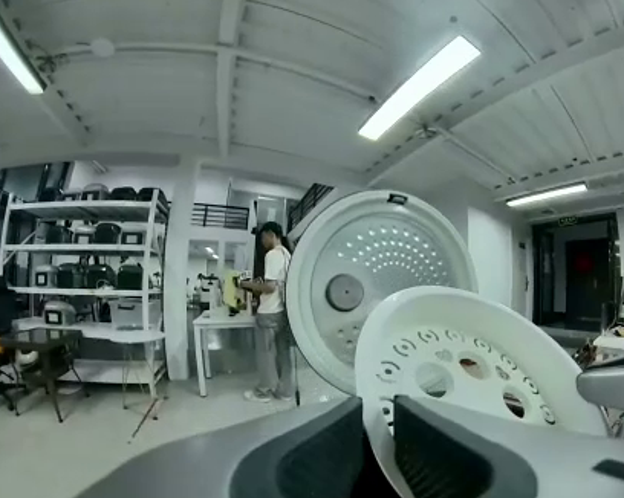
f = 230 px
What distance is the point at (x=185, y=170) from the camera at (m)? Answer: 2.79 metres
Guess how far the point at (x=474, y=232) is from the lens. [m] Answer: 2.89 metres
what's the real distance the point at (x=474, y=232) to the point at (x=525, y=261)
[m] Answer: 1.84 metres
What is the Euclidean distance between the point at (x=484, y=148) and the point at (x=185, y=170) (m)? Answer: 3.62 metres
